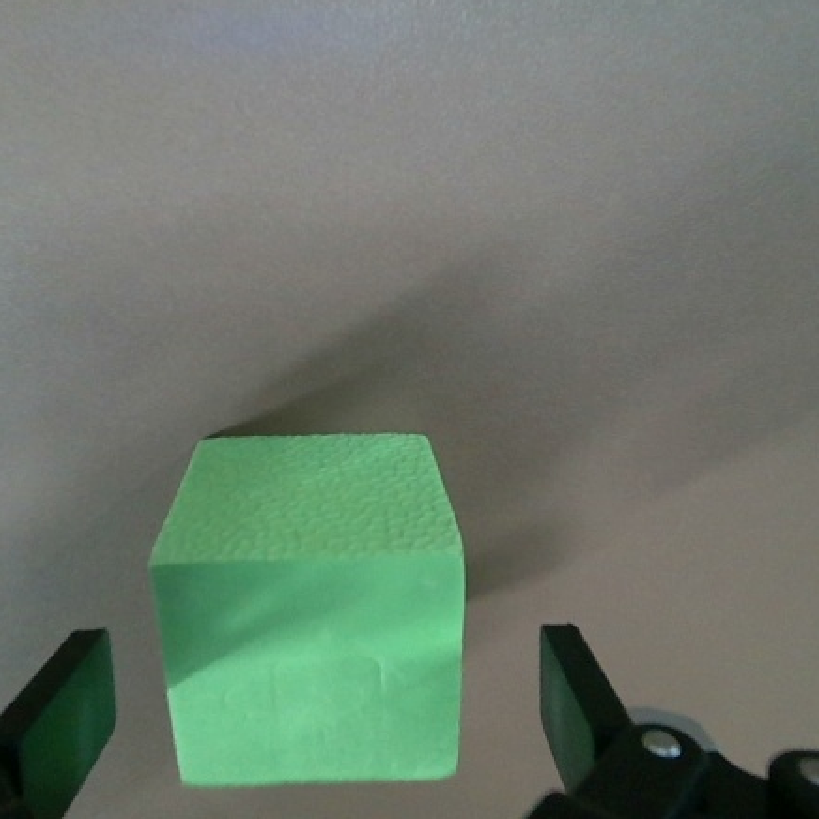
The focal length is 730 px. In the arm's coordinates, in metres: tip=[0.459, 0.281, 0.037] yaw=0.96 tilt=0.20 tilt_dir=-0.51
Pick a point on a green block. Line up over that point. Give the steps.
Green block: at (310, 609)
Going straight down, the gripper lands at: (328, 635)
Gap right in the picture ≈ -0.002 m
Gap up in the picture ≈ 0.024 m
Picture right, in the arm's axes = (cos(yaw), sin(yaw)) = (cos(0.96), sin(0.96)) = (0.574, 0.819)
Picture up, in the arm's axes = (-sin(yaw), cos(yaw)) = (-0.819, 0.574)
Move = gap right * picture right + gap up * picture up = -0.002 * (0.574, 0.819) + 0.024 * (-0.819, 0.574) = (-0.021, 0.012) m
Goal = tip + move = (0.459, 0.281) + (-0.021, 0.012) = (0.438, 0.293) m
Distance to move = sqrt((-0.021)^2 + 0.012^2) = 0.024 m
Lined up before moving (within 0.02 m)? 0.024 >= 0.02, so no
